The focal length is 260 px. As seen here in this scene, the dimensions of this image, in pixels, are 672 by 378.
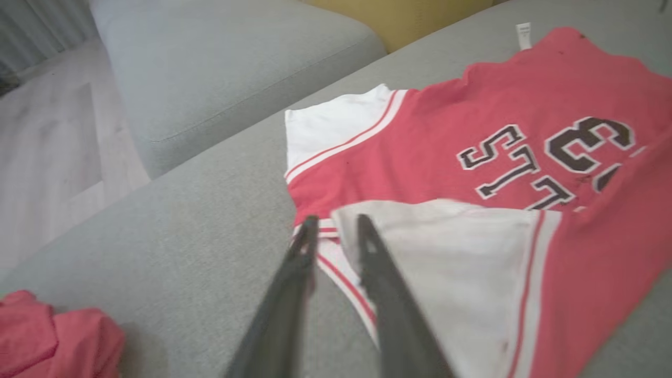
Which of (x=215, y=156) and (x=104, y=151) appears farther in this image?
(x=104, y=151)

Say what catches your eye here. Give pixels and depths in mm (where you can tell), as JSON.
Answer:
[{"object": "grey back cushion", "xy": [236, 69], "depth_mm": 476}, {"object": "yellow pillow", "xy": [388, 21], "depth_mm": 579}, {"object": "folded white sleeve", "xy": [446, 252]}]

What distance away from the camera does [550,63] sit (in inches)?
11.33

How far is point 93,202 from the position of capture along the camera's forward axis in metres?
0.86

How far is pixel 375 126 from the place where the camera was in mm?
264

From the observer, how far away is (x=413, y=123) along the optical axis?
0.829ft

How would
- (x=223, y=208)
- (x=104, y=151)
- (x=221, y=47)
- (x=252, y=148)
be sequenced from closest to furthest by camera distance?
(x=223, y=208), (x=252, y=148), (x=221, y=47), (x=104, y=151)

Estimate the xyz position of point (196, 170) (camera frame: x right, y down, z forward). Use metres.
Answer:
(-0.163, -0.035, 0.297)

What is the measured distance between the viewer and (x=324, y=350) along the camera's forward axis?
158 mm

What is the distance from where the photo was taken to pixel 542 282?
15.0 cm

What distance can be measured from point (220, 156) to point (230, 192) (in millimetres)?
76

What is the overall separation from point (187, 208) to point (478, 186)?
10.55 inches

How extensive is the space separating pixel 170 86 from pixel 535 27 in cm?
62.5

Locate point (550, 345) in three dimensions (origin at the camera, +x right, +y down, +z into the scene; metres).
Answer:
(0.119, 0.081, 0.136)

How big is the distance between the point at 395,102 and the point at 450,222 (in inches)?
6.15

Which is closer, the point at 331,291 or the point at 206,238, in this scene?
the point at 331,291

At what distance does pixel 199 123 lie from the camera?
431mm

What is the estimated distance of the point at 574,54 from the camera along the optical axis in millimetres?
295
